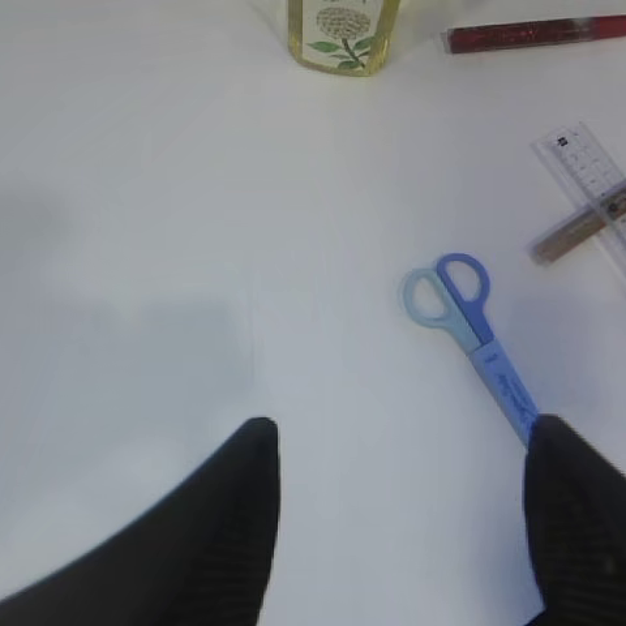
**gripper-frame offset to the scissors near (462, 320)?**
Right by 1.4 inches / down by 2.7 inches / forward by 8.9 inches.

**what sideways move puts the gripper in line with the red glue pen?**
Right by 4.7 inches.

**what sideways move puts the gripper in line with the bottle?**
Left by 1.3 inches.

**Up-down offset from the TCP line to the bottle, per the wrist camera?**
Up by 3.0 inches.

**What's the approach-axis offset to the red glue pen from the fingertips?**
13.9 inches.

